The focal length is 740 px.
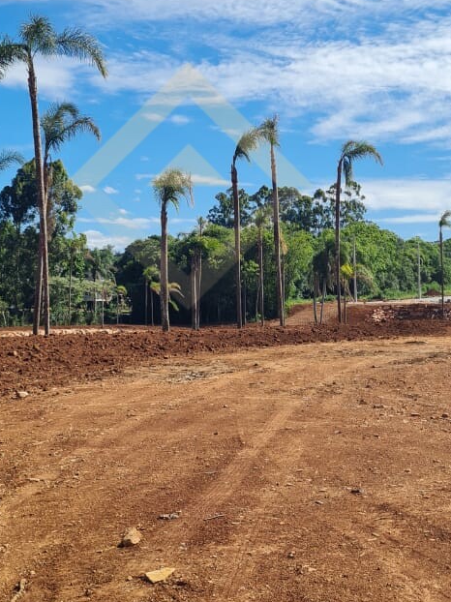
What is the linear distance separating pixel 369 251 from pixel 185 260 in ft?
91.8

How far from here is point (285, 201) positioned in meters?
75.4

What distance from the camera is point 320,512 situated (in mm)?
6307

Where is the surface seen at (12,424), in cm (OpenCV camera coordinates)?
(-275, 156, 977)

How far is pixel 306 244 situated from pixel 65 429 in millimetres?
50525

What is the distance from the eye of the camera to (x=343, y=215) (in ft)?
232

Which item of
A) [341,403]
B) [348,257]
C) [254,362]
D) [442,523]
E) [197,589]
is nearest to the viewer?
[197,589]

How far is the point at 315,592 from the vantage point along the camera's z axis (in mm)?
4961

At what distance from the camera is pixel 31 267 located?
47703mm

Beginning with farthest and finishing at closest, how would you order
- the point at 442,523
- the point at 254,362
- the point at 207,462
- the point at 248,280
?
the point at 248,280, the point at 254,362, the point at 207,462, the point at 442,523

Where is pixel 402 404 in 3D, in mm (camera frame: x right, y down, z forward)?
(2458, 1393, 10902)

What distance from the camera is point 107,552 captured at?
5.71 meters

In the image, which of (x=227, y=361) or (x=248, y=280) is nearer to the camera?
(x=227, y=361)

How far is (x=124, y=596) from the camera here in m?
5.02

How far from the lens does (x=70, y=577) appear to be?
536 cm

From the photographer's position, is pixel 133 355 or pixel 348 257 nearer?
pixel 133 355

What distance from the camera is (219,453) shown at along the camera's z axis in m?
8.17

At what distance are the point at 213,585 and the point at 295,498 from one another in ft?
5.54

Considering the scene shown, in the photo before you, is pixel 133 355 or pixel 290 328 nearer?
pixel 133 355

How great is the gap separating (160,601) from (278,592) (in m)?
0.74

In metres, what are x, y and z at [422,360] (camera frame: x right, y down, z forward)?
(4.13, 1.19, 16.28)

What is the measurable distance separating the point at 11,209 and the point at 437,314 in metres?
28.7

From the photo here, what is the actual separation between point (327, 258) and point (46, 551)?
141 ft
